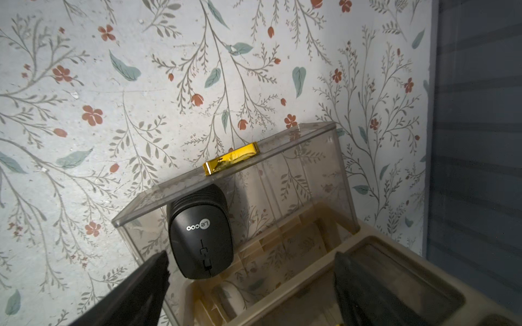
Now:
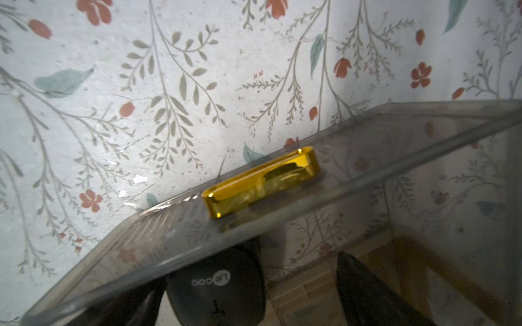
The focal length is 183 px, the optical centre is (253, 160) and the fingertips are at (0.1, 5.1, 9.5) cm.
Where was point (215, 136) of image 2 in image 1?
[172, 174]
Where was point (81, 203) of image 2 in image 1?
[86, 232]
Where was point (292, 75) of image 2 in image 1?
[213, 133]
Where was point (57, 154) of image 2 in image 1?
[69, 202]
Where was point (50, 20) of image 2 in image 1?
[66, 127]
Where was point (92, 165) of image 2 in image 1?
[93, 205]
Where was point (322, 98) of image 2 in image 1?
[235, 142]
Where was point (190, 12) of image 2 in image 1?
[148, 110]
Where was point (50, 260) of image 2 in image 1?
[64, 277]
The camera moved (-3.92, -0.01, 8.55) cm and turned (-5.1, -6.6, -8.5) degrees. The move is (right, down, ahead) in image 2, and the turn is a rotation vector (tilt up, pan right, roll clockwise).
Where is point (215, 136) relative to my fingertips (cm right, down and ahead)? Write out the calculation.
Match in image 1: (172, 174)
Lens distortion: small
Without the rotation = (172, 174) rotated by (5.1, 6.6, 8.5) degrees = (196, 147)
Disparity in x = 196 − 215 = -19 px
Pixels from centre = 196 − 253 = -57 px
Depth = (focal length × move right − pixels from centre × move ahead) / disparity = (183 × (-3.92) − (-57) × 8.55) / (-19) = (-717.36 − (-487.35)) / (-19) = -230.01 / (-19) = 12.1 cm
Right of the camera = (x − centre x) × depth / focal length = (215 − 253) × 12.1 / 183 = -2.5 cm
Down from the camera = (y − centre y) × depth / focal length = (136 − 160) × 12.1 / 183 = -1.6 cm
Offset = (right, down, depth) − fingertips = (-2.5, -1.6, 12.1) − (0.1, 5.1, 9.5) = (-2.6, -6.7, 2.6) cm
Between the fingers? no
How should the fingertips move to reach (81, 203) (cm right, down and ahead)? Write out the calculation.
Match in image 1: (86, 232)
Lens distortion: small
Without the rotation = (86, 232) rotated by (5.1, 6.6, 8.5) degrees = (118, 187)
Disparity in x = 118 − 81 = 37 px
Pixels from centre = 118 − 253 = -135 px
Depth = (focal length × move right − pixels from centre × move ahead) / disparity = (183 × (-3.92) − (-135) × 8.55) / 37 = (-717.36 − (-1154.25)) / 37 = 436.89 / 37 = 11.8 cm
Right of the camera ≈ -11.1 cm
Down from the camera ≈ 2.6 cm
Offset = (right, down, depth) − fingertips = (-11.1, 2.6, 11.8) − (0.1, 5.1, 9.5) = (-11.2, -2.5, 2.3) cm
Between the fingers? no
